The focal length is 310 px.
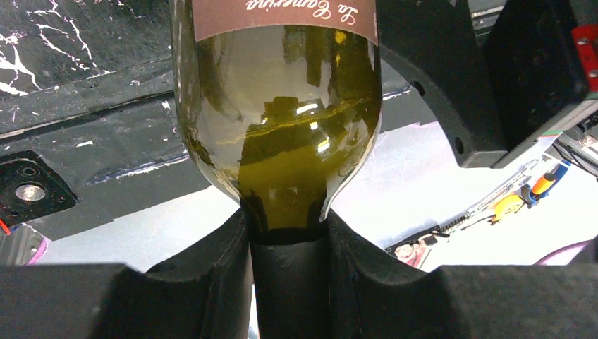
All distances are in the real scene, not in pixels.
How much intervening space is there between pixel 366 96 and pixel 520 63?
0.05 m

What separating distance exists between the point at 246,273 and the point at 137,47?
0.630ft

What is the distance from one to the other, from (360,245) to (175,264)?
0.170 feet

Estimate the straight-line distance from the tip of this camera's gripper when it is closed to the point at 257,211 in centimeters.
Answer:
4.5

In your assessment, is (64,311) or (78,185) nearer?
(64,311)

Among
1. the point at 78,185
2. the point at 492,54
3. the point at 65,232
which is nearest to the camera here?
the point at 492,54

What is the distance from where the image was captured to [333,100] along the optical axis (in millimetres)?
92

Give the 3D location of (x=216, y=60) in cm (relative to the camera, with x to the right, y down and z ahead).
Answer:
(-2.3, -3.3, 9.0)

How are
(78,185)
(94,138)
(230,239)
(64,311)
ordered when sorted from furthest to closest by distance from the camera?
(78,185) > (94,138) > (230,239) > (64,311)

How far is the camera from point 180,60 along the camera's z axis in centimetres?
9.9

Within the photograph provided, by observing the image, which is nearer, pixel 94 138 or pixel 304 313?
pixel 304 313

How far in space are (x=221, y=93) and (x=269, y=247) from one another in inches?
2.05

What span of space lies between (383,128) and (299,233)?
30.2cm

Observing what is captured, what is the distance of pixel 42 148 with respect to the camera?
254 millimetres

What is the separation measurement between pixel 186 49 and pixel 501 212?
88.0cm

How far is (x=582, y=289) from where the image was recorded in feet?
0.10

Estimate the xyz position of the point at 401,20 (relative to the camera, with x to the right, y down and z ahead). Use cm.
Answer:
(4.8, -6.7, 13.5)

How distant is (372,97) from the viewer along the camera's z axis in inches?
4.08

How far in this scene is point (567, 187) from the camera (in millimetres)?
766

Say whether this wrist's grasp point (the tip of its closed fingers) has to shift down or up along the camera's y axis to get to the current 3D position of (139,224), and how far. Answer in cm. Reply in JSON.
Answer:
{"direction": "down", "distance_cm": 4.2}

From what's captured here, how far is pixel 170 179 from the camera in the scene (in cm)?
31.8

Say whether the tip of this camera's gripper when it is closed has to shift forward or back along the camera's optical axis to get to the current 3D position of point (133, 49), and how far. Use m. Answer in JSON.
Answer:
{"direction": "forward", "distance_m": 0.070}

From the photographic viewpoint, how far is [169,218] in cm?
36.3

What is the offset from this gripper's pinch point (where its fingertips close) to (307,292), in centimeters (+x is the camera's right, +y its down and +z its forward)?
(0.7, 2.3, -4.5)

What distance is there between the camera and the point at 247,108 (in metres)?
0.09

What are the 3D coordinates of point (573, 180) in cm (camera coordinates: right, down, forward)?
(69.7, 2.0, 74.8)

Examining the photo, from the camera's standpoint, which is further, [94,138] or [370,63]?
[94,138]
